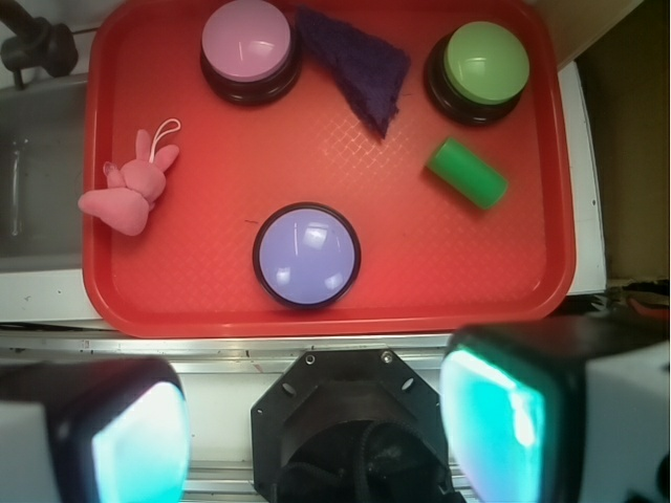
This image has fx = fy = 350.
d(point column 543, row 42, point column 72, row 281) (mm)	503
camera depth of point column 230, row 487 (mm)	298
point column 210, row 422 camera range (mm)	307
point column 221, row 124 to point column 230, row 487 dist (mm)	332
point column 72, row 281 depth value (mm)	322
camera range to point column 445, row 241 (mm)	315
